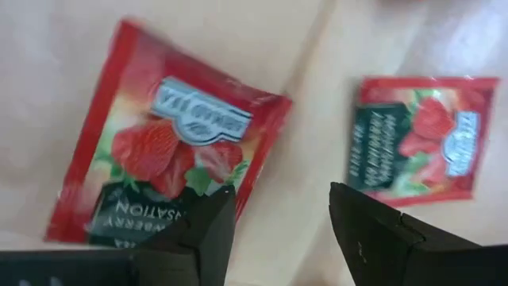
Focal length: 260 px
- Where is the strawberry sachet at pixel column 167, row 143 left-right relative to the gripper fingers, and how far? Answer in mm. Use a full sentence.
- The left/right gap between the gripper fingers and the strawberry sachet at pixel column 167, row 143 measures 41 millimetres to the left.
